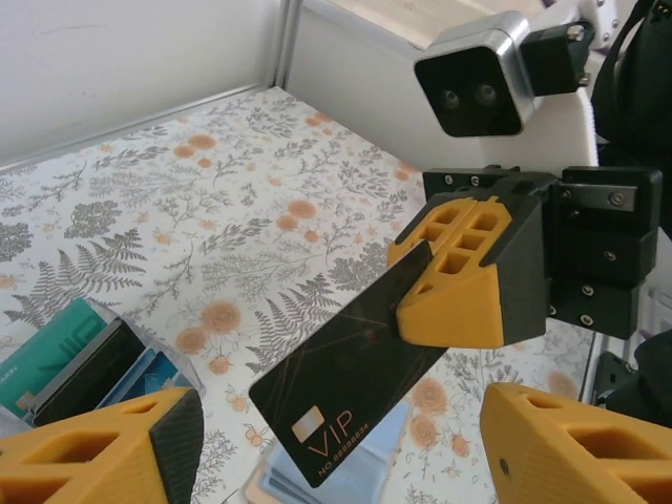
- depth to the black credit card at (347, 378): 0.144 m
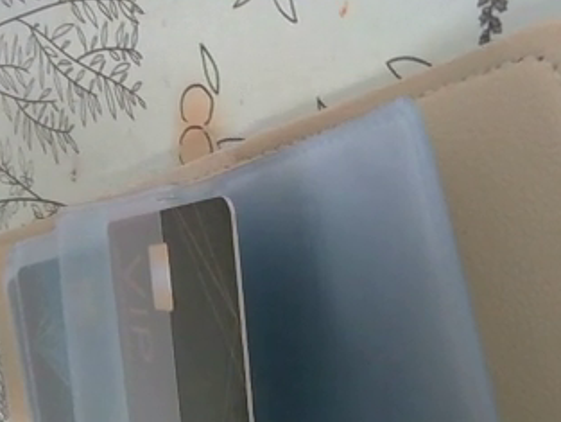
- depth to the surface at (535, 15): 0.087 m
